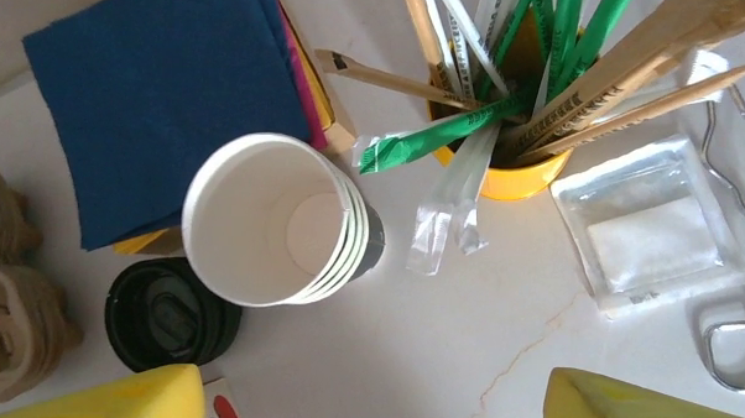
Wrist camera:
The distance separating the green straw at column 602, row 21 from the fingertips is 8.5 in.
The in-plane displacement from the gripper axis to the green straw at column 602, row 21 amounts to 4.3 in to the right and 2.0 in up.
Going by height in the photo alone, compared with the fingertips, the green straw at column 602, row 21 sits higher.
